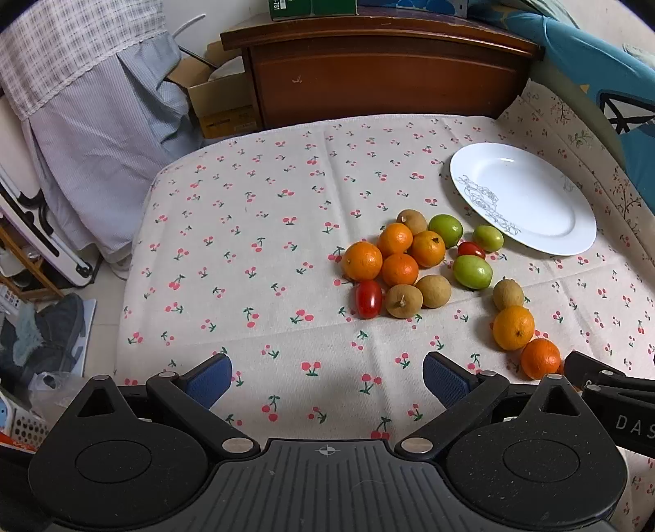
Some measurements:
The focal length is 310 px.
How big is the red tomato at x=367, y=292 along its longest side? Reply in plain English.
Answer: It's about 1.1 in long.
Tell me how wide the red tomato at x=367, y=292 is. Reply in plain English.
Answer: About 0.8 in.
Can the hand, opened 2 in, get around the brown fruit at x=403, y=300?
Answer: Yes.
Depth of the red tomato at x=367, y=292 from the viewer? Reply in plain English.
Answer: Roughly 9.1 in.
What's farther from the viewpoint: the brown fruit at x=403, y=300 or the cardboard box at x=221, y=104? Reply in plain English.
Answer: The cardboard box sits farther back.
